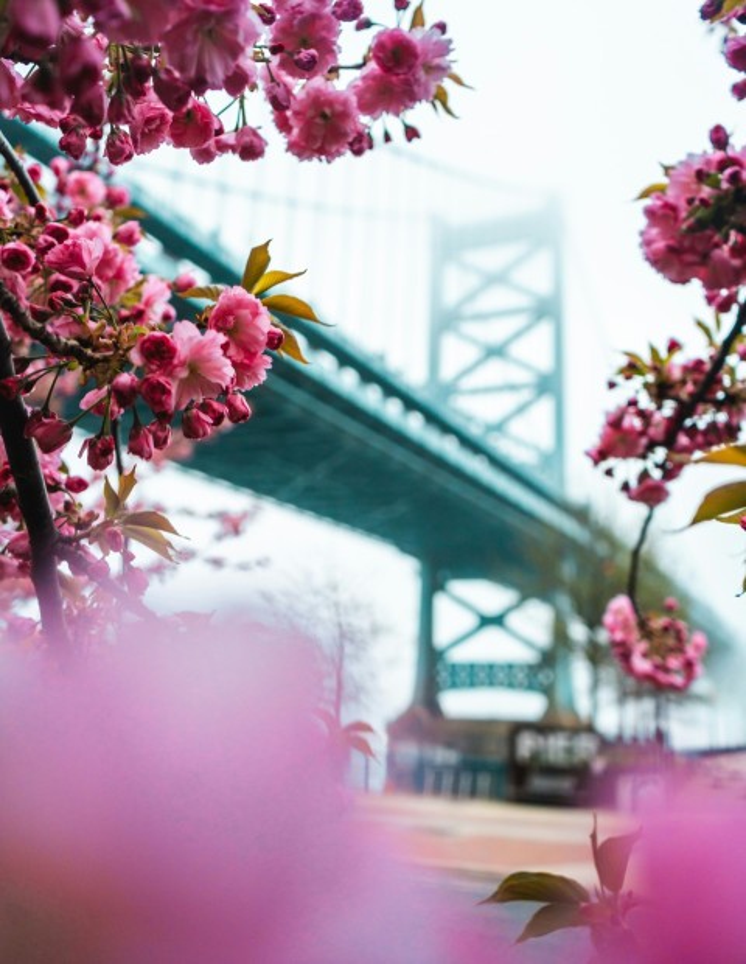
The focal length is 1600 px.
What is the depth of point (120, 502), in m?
1.120
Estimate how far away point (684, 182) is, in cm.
115.5
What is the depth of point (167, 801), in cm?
106.4
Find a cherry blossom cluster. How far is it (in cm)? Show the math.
Pixel: (655, 644)
Edges: (605, 613), (698, 675)
Apparent size = √((698 - 605)² + (675 - 613)²) = 112 px
Actual size ≈ 10.0 cm
Depth = focal length · actual size / apparent size = 1600 · 10.0 / 112 = 142.9 cm
